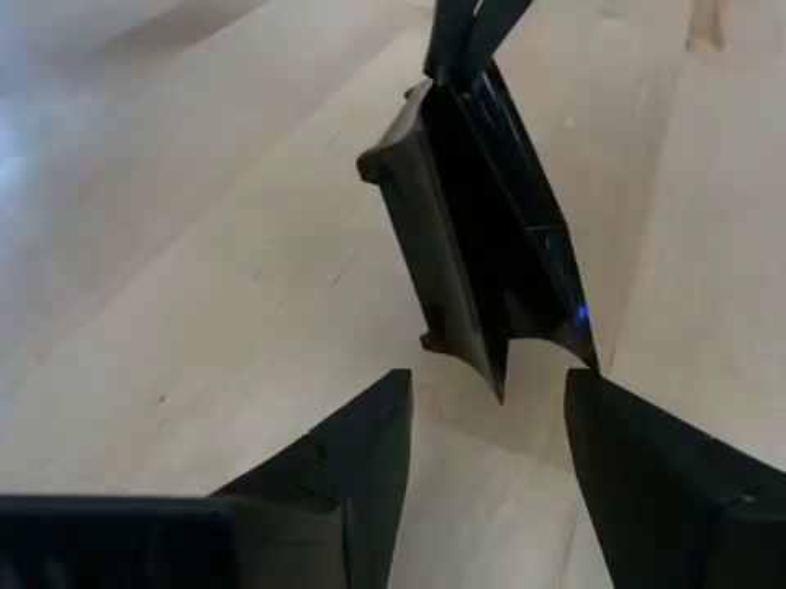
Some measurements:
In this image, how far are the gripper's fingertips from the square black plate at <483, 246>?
30 millimeters

